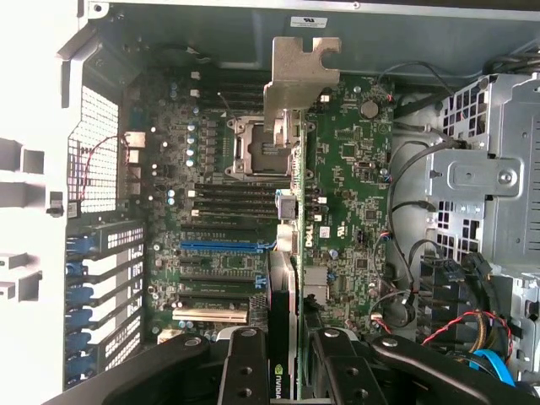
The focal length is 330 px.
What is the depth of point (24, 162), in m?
0.365
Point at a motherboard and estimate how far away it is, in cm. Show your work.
Position in the image: (216, 179)
Edges: (135, 203), (383, 203)
Size in pixels = 383 - 135 = 248 px
True size ~ 29.0 cm
Depth = focal length * true size / size in pixels = 330 * 29.0 / 248 = 38.6 cm
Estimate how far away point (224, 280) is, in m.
0.390
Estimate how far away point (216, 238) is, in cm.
39.2
